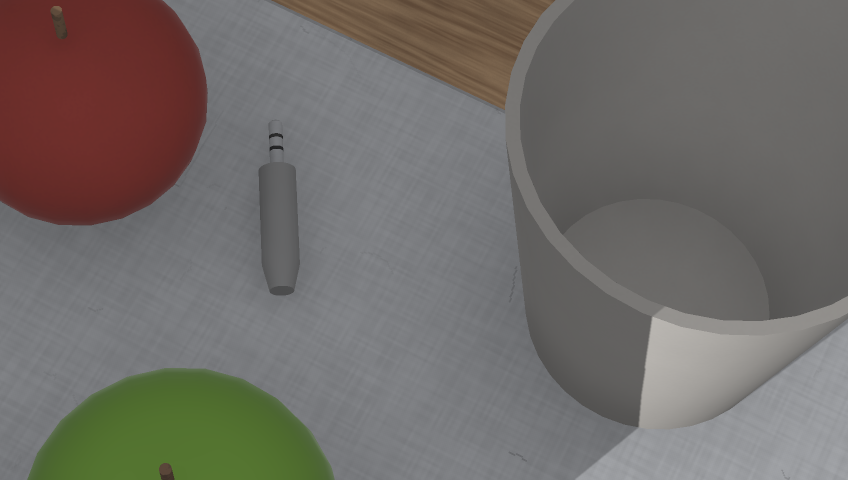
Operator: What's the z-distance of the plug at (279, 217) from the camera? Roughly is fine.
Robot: 0.45 m
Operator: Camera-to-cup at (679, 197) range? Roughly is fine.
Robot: 0.46 m
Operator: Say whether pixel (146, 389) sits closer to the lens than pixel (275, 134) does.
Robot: yes
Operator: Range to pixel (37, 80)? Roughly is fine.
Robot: 0.41 m
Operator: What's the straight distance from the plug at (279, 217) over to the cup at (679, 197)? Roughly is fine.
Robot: 0.10 m
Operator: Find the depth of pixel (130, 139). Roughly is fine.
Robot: 0.41 m
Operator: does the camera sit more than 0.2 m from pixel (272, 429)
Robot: yes
